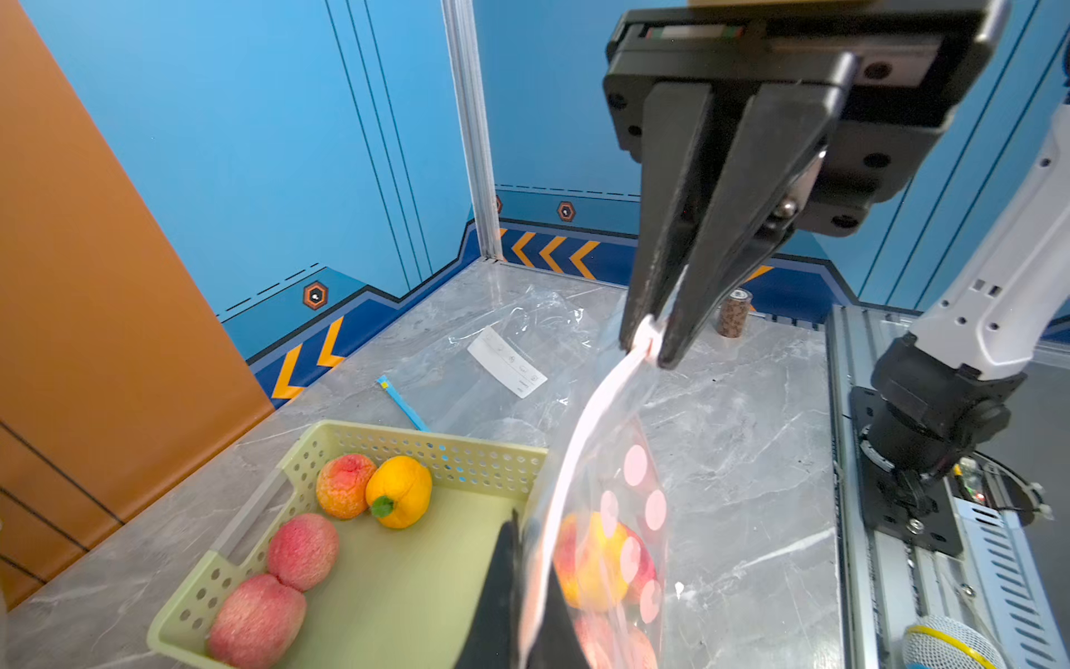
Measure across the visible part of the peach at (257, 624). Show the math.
Actual size ≈ 6.4 cm
Edge pixels: (221, 606), (292, 641)
Size in pixels = √((292 − 221)² + (641 − 606)²) = 79 px
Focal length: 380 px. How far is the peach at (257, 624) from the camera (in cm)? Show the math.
Depth = focal length × actual size / size in pixels = 380 × 6.4 / 79 = 30.8 cm
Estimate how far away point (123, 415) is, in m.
0.454
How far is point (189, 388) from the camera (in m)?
0.507
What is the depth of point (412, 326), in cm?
73.3
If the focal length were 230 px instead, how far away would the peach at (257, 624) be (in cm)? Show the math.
Depth = focal length × actual size / size in pixels = 230 × 6.4 / 79 = 18.6 cm
